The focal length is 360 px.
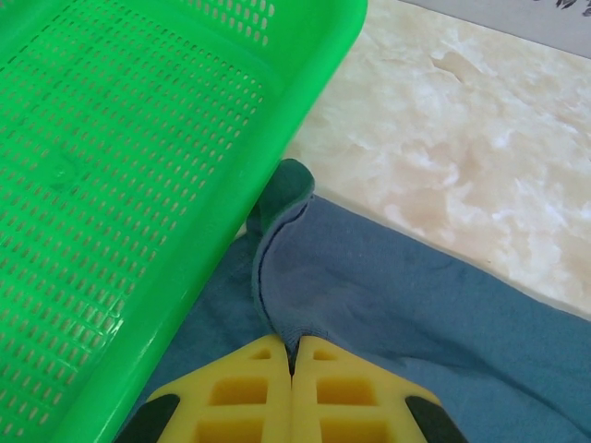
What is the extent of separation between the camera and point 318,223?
0.243m

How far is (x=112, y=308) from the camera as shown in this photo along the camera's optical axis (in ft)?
0.718

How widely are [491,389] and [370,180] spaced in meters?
0.159

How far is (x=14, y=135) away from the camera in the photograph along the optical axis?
9.50 inches

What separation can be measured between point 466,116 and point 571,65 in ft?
0.433

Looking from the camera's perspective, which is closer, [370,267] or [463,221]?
[370,267]

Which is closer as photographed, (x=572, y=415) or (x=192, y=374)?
(x=192, y=374)

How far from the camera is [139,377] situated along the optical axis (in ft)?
0.415

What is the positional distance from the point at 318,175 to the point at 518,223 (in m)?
0.161

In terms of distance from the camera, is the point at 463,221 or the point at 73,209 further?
the point at 463,221

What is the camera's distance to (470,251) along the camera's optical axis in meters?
0.267

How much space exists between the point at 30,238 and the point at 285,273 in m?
0.161

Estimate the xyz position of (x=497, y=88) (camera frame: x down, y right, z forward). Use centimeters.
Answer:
(-12.0, 18.3, 31.6)

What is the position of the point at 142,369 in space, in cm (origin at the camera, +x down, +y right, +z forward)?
(5.1, -5.2, 12.7)

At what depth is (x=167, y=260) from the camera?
0.757 feet

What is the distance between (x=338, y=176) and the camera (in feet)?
0.886

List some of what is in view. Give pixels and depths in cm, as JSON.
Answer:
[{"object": "green basket", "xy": [112, 185], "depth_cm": 24.1}]

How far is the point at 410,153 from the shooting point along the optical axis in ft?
0.933
